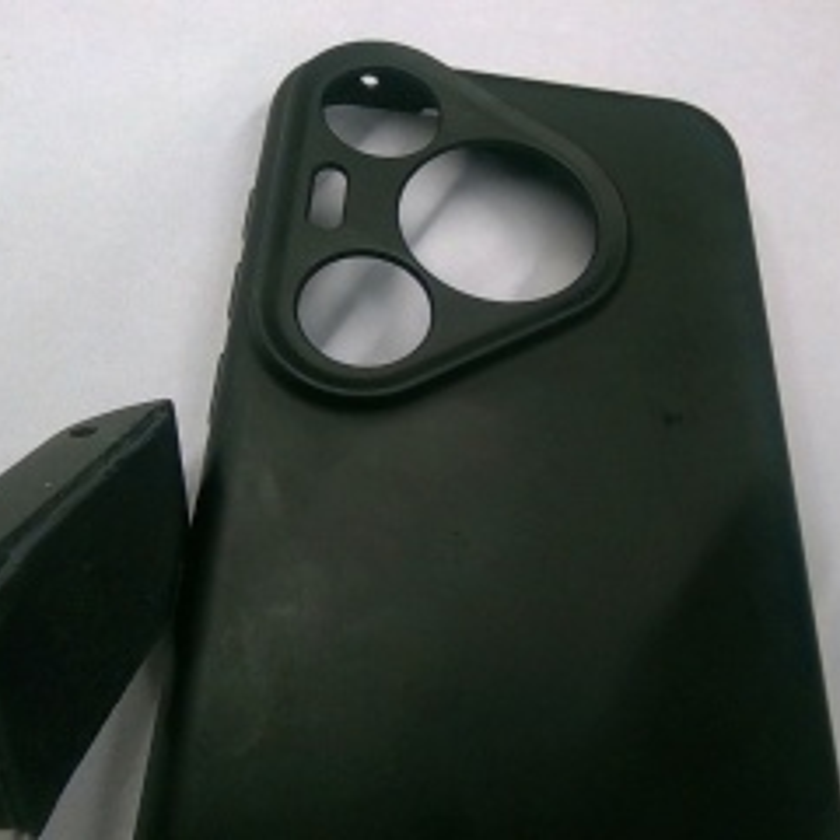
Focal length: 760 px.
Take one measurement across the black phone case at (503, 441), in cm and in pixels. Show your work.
Physical size ≈ 7.5 cm
Edges: (211, 441), (782, 441)
Apparent size = 782 − 211 = 571 px
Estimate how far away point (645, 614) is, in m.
0.09
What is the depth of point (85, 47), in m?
0.13
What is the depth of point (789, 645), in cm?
9.2
